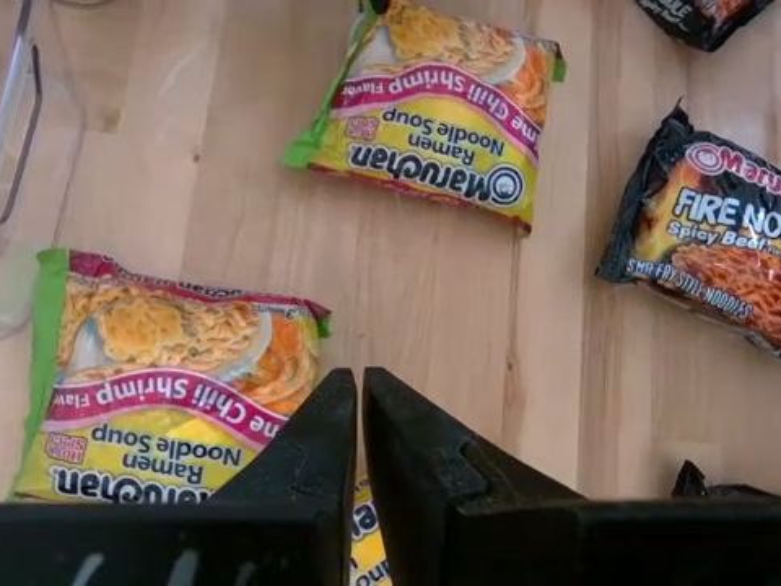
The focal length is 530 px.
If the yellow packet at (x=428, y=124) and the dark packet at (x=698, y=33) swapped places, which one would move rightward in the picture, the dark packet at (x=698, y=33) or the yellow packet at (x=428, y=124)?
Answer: the yellow packet
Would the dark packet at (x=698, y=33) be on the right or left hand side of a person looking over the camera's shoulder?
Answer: right
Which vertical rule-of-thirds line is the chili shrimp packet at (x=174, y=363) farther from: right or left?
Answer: right
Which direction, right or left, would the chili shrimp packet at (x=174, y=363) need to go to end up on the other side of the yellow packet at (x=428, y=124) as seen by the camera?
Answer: right
